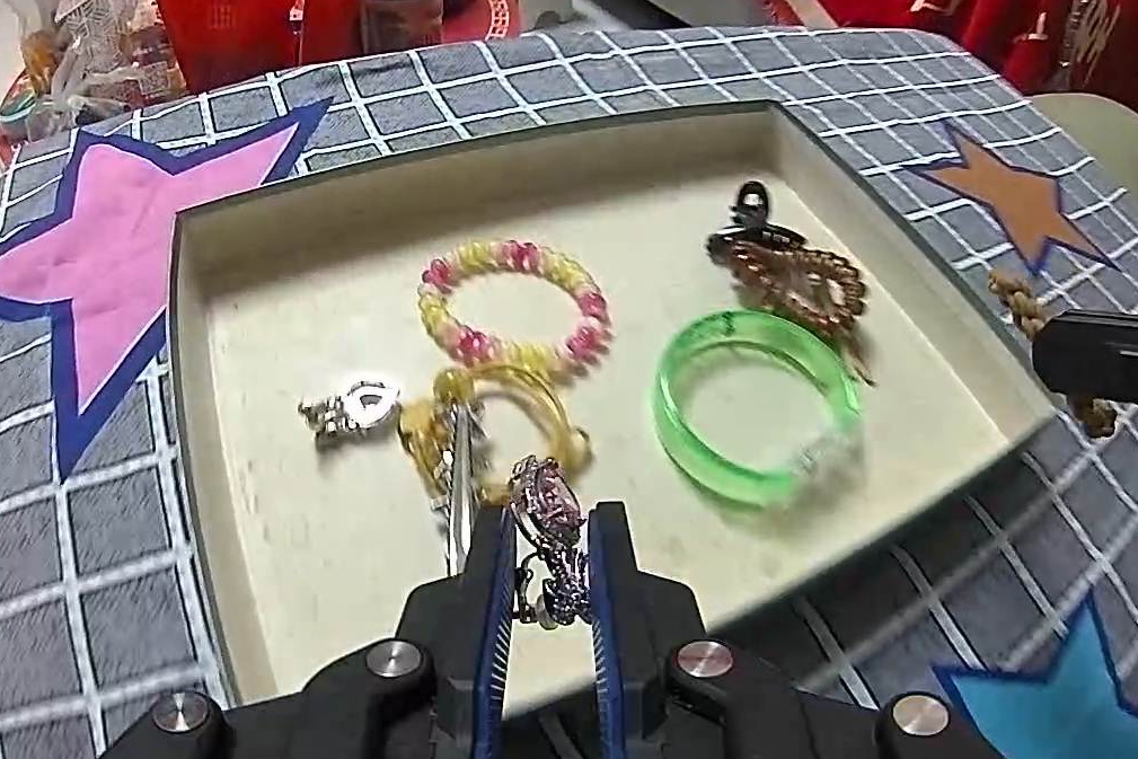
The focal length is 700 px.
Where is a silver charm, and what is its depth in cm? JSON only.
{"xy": [367, 407], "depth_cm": 23.1}
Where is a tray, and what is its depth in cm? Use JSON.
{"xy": [292, 284], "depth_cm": 26.9}
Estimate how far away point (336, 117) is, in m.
0.360
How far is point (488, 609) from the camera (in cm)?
8.7
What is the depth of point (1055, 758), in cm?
16.1
